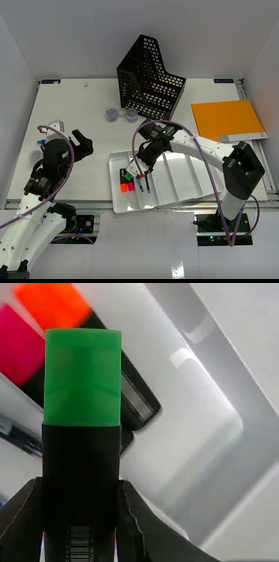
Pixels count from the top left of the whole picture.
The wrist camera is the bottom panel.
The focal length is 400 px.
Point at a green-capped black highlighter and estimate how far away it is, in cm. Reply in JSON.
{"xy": [83, 397], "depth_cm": 12.7}
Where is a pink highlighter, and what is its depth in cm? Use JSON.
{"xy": [7, 341], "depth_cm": 19.2}
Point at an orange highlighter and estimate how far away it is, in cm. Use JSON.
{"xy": [67, 296], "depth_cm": 19.9}
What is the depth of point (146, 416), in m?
0.234
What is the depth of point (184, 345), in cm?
24.5
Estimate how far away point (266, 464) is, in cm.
24.7
